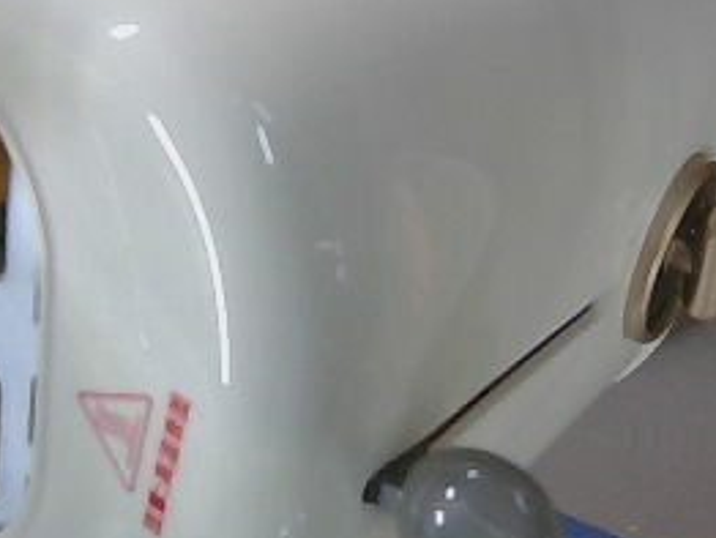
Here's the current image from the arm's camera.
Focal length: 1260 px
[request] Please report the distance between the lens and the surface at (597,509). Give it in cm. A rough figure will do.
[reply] Close to 34 cm.
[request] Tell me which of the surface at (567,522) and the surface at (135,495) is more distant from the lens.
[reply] The surface at (567,522) is further away.
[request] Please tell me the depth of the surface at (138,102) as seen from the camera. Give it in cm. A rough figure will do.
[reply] Depth: 16 cm.
